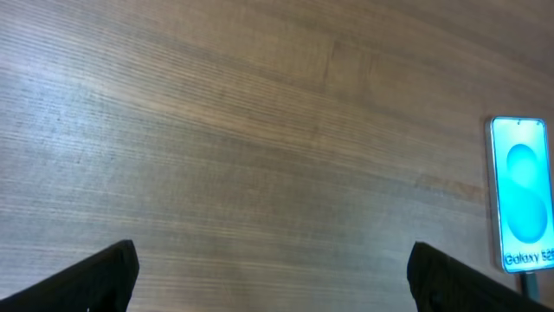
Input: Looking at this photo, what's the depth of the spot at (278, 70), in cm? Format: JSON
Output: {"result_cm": 21.8}
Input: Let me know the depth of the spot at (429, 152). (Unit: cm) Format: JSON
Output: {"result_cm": 25.0}
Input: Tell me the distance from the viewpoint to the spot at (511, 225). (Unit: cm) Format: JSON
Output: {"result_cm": 26.0}
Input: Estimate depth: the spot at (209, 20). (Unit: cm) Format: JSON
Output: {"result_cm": 20.8}
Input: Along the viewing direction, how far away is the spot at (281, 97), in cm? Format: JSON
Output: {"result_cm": 21.7}
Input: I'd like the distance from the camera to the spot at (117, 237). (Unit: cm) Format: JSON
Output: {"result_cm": 17.8}
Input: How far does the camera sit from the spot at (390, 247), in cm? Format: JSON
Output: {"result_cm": 23.0}
